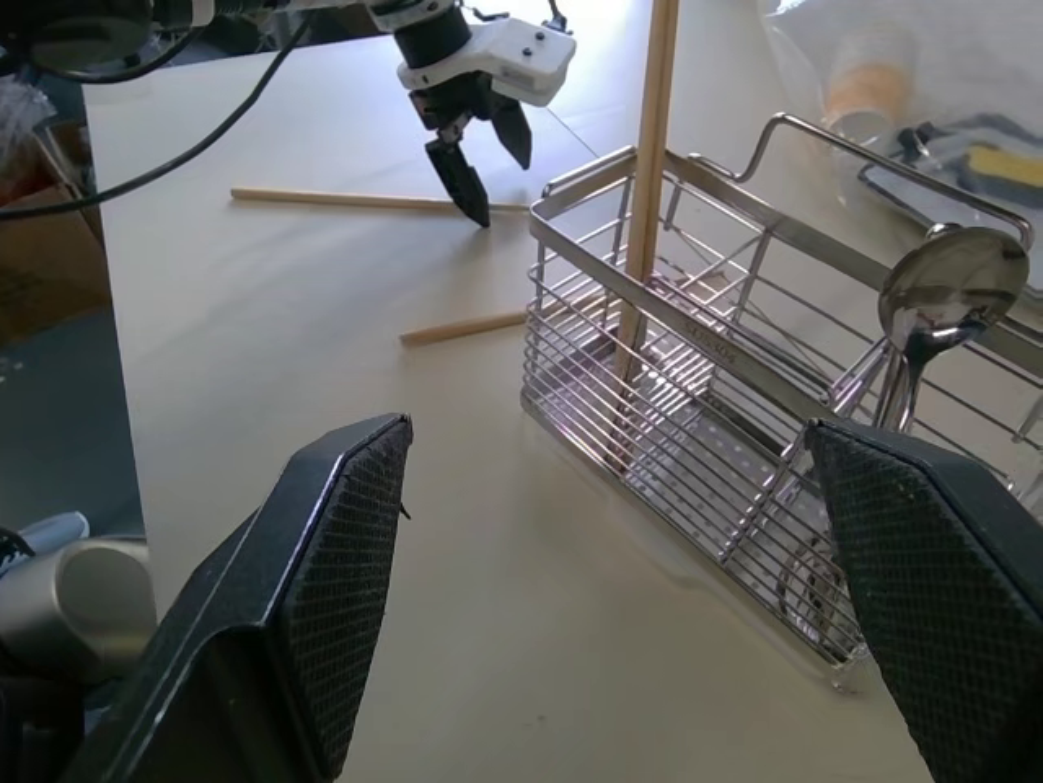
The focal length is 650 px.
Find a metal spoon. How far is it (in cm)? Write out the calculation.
Location: (957, 284)
Endpoints: (885, 281), (961, 345)
Apparent size = sqrt((961 - 885)^2 + (345 - 281)^2) = 99 px
Actual size ≈ 3.4 cm
Depth = focal length * actual size / apparent size = 650 * 3.4 / 99 = 22.3 cm
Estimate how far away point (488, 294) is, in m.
0.440
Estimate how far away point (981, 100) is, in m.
0.609
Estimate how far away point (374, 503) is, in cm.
8.3
